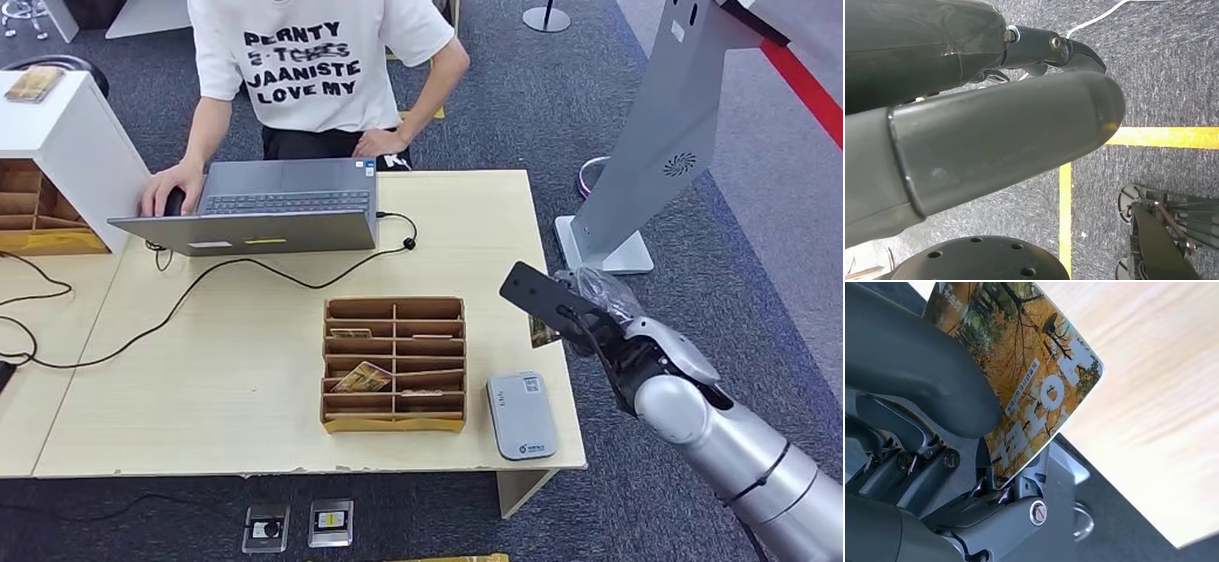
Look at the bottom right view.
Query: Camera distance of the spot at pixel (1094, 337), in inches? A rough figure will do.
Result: Looks like 12 inches.
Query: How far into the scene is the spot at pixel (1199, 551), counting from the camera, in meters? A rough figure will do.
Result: It's 2.03 meters away.
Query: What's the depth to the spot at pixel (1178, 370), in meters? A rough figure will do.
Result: Close to 0.33 meters.
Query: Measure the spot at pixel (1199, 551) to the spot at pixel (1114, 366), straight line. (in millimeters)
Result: 2076 millimeters or so.
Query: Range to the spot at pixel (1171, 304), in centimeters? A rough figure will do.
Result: 29 centimeters or so.
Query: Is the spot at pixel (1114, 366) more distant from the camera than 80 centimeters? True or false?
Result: False.
